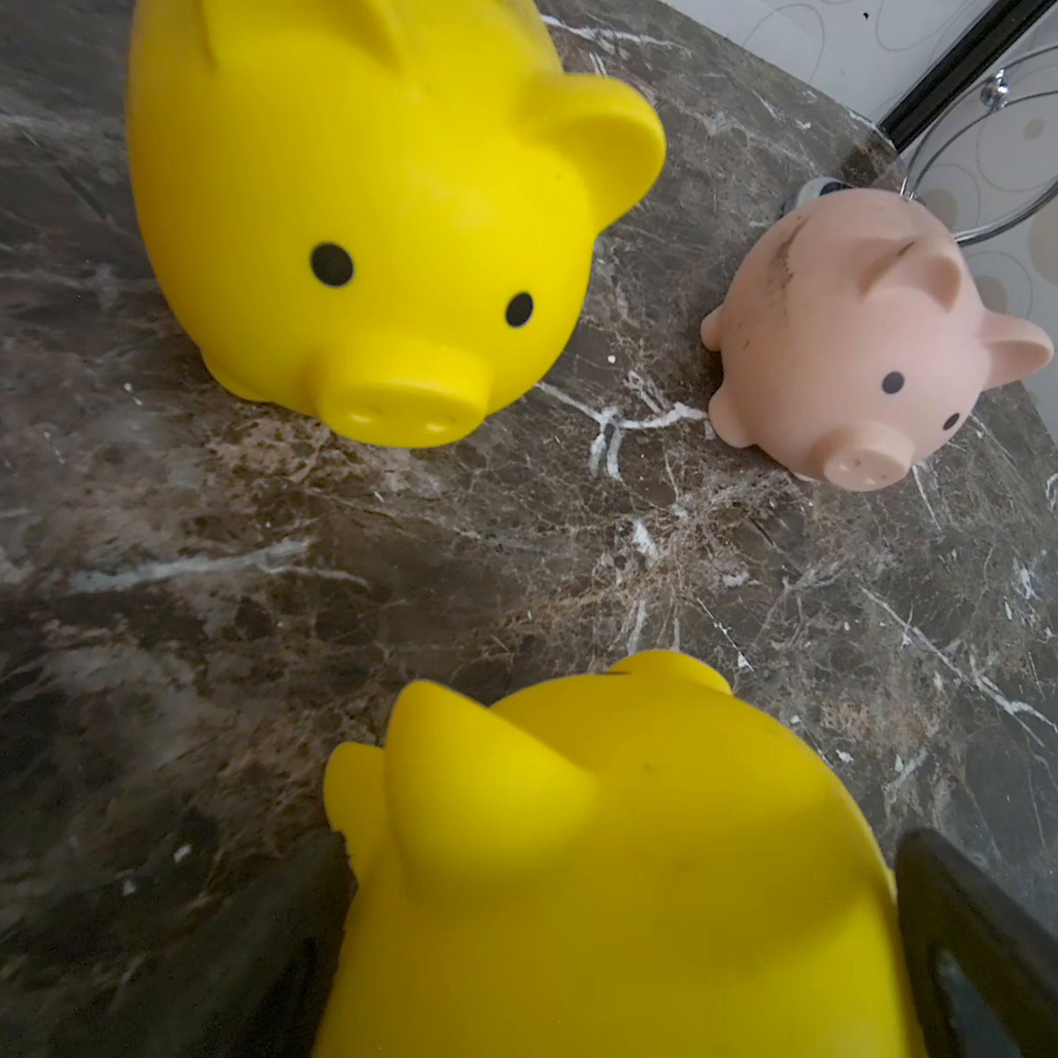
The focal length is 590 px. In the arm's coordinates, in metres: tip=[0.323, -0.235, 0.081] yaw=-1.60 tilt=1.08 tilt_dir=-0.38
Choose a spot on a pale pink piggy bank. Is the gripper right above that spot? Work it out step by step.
Pale pink piggy bank: at (855, 332)
Going straight down, the gripper lands at: (616, 863)
Offset right in the image ~ 0.095 m
Offset up in the image ~ 0.158 m
Image right, in the arm's axes = (cos(yaw), sin(yaw)) = (cos(-1.60), sin(-1.60)) = (-0.029, -1.000)
Image up, in the arm's axes = (-sin(yaw), cos(yaw)) = (1.000, -0.029)
Move = offset right * image right + offset up * image up = 0.095 * (-0.029, -1.000) + 0.158 * (1.000, -0.029) = (0.155, -0.100) m
New position = tip + move = (0.323, -0.235) + (0.155, -0.100) = (0.478, -0.335) m
Distance to move = sqrt(0.155**2 + (-0.100)**2) = 0.184 m
Lined up (within 0.02 m)? 0.184 >= 0.02, so no
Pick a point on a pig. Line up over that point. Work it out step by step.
Pig: at (385, 174)
Going straight down, the gripper lands at: (616, 863)
Offset right in the image ~ -0.059 m
Offset up in the image ~ 0.098 m
Image right, in the arm's axes = (cos(yaw), sin(yaw)) = (cos(-1.60), sin(-1.60)) = (-0.029, -1.000)
Image up, in the arm's axes = (-sin(yaw), cos(yaw)) = (1.000, -0.029)
Move = offset right * image right + offset up * image up = -0.059 * (-0.029, -1.000) + 0.098 * (1.000, -0.029) = (0.100, 0.056) m
New position = tip + move = (0.323, -0.235) + (0.100, 0.056) = (0.423, -0.179) m
Distance to move = sqrt(0.100**2 + 0.056**2) = 0.115 m
Lined up before moving (within 0.02 m)? 0.115 >= 0.02, so no
